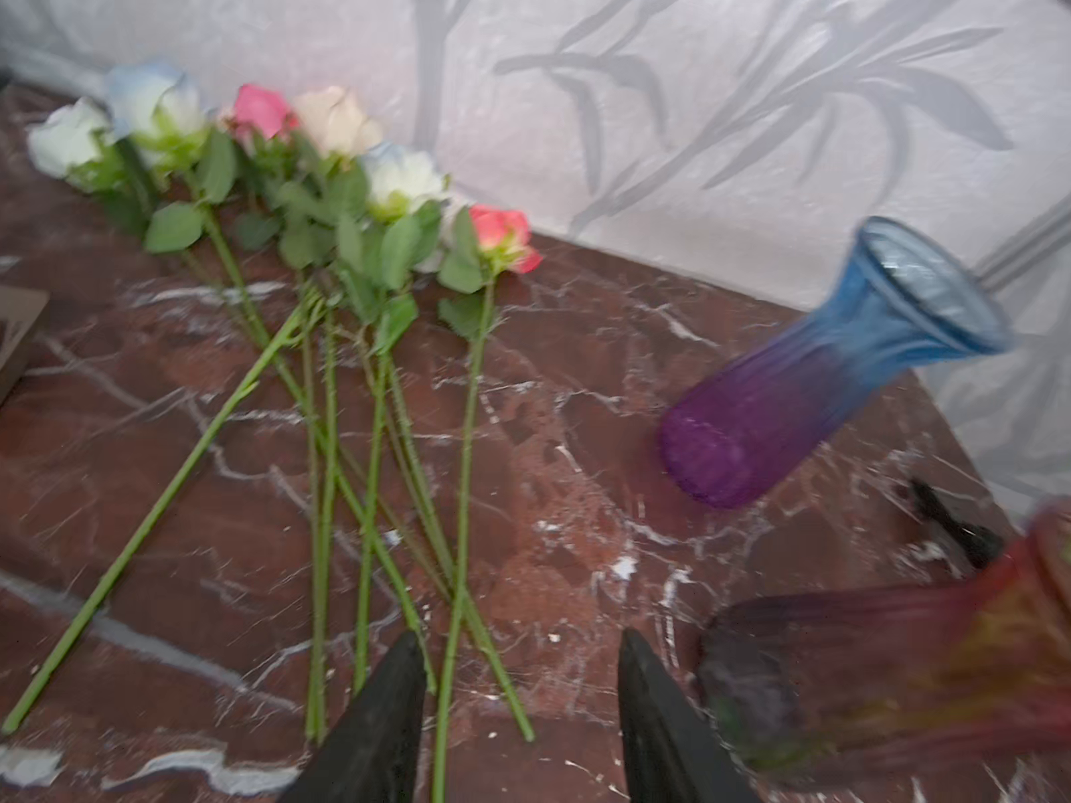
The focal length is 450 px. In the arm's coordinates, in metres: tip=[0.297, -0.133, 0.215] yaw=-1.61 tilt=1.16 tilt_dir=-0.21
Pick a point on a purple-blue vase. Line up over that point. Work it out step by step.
Purple-blue vase: pixel (907, 313)
Where the gripper would land: (385, 733)
Error right in the picture: about 0.222 m
Error up in the picture: about 0.164 m
Picture right, in the arm's axes = (cos(yaw), sin(yaw)) = (cos(-1.61), sin(-1.61)) = (-0.039, -0.999)
Picture up, in the arm's axes = (-sin(yaw), cos(yaw)) = (0.999, -0.039)
Move = error right * picture right + error up * picture up = 0.222 * (-0.039, -0.999) + 0.164 * (0.999, -0.039) = (0.155, -0.228) m
Target = tip + move = (0.297, -0.133) + (0.155, -0.228) = (0.452, -0.361) m
Distance to move = sqrt(0.155^2 + (-0.228)^2) = 0.276 m
Lined up to begin with (within 0.02 m)? 0.276 >= 0.02, so no
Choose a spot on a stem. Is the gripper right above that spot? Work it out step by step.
Stem: pixel (291, 324)
Where the gripper would land: (385, 733)
Error right in the picture: about -0.111 m
Error up in the picture: about 0.235 m
Picture right, in the arm's axes = (cos(yaw), sin(yaw)) = (cos(-1.61), sin(-1.61)) = (-0.039, -0.999)
Picture up, in the arm's axes = (-sin(yaw), cos(yaw)) = (0.999, -0.039)
Move = error right * picture right + error up * picture up = -0.111 * (-0.039, -0.999) + 0.235 * (0.999, -0.039) = (0.239, 0.102) m
Target = tip + move = (0.297, -0.133) + (0.239, 0.102) = (0.536, -0.031) m
Distance to move = sqrt(0.239^2 + 0.102^2) = 0.260 m
Lined up (within 0.02 m)? 0.260 >= 0.02, so no
